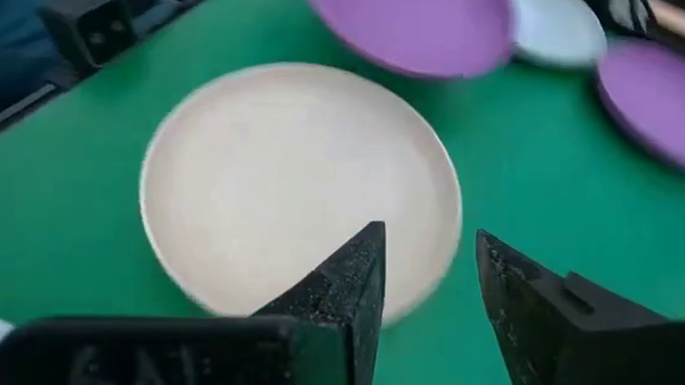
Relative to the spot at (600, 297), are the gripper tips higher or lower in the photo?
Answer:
higher
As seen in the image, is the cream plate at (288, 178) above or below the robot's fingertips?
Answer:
above
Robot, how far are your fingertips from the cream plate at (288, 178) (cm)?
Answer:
18.5 centimetres
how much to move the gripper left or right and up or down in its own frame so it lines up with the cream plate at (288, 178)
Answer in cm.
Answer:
left 7.9 centimetres; down 4.9 centimetres
